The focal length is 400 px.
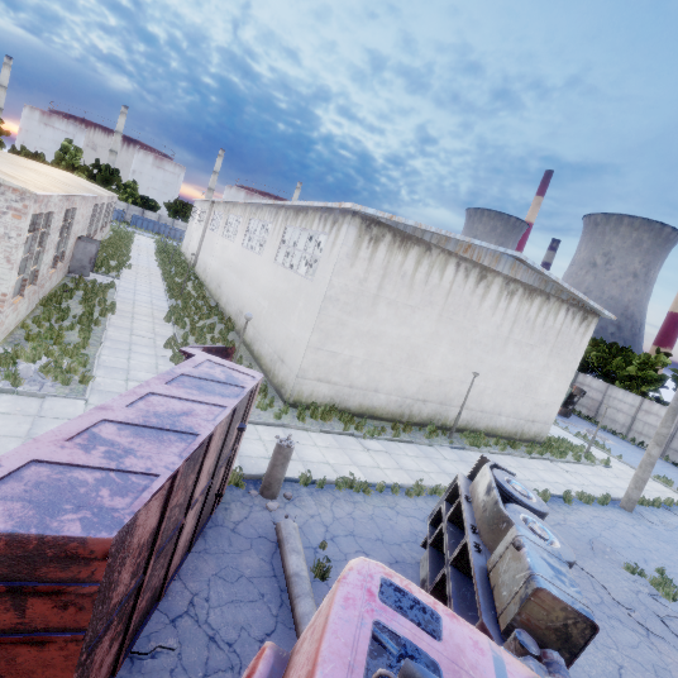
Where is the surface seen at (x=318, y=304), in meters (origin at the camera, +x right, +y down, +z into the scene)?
(-0.82, -1.37, 15.54)

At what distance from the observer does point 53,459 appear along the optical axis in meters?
4.06

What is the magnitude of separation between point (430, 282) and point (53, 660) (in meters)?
15.9

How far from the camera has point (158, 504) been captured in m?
4.61

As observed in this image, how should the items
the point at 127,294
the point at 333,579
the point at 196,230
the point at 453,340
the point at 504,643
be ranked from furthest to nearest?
the point at 196,230 → the point at 127,294 → the point at 453,340 → the point at 333,579 → the point at 504,643

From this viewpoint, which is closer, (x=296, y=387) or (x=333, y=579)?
(x=333, y=579)

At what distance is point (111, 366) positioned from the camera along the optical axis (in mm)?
13967

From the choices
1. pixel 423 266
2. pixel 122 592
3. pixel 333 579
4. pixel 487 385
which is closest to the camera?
pixel 122 592

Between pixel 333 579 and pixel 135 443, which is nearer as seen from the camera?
pixel 135 443

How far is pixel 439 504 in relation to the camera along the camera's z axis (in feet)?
32.7

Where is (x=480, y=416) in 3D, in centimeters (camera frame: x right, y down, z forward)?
(712, 388, 2119)

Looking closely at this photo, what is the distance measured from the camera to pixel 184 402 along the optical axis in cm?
632

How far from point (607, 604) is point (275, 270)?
56.9 feet

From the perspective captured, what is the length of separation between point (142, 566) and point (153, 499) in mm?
1163

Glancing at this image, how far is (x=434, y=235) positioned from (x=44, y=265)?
16.4 metres

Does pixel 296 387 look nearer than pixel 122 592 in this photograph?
No

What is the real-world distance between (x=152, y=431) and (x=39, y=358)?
375 inches

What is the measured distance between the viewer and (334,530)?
32.5 ft

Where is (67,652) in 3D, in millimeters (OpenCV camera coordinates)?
(-2403, 2757, 3653)

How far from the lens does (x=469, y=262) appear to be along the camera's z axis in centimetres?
1780

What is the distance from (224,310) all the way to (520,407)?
19372 millimetres

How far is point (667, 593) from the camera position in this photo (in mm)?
12523

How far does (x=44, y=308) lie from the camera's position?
1615 centimetres
